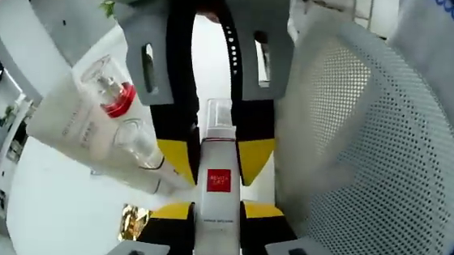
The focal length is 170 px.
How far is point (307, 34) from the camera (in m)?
0.170
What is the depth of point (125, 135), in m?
0.126
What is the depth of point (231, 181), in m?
0.110
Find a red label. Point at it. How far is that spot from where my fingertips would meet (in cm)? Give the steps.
Where the fingertips would meet: at (207, 195), depth ≈ 12.4 cm
Red label: at (219, 178), depth ≈ 11.2 cm
Ahead = object depth - fingertip depth = 11.2 - 12.4 = -1.2 cm
Right of the fingertips ≈ 0.8 cm
Down from the fingertips ≈ -1.7 cm
Straight-line distance = sqrt(ahead^2 + right^2 + down^2) = sqrt((-1.2)^2 + 0.8^2 + (-1.7)^2) = 2.2 cm
